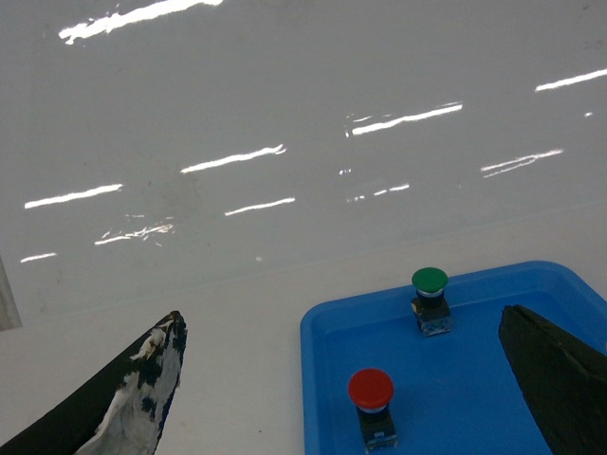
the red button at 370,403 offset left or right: Right: 4.1 cm
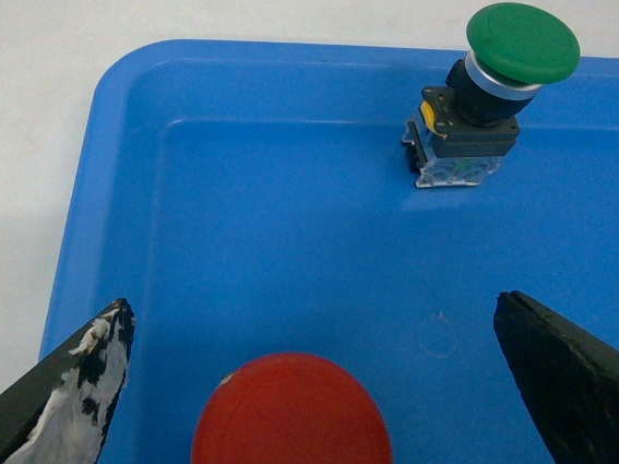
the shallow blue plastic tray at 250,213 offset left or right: Left: 2.0 cm
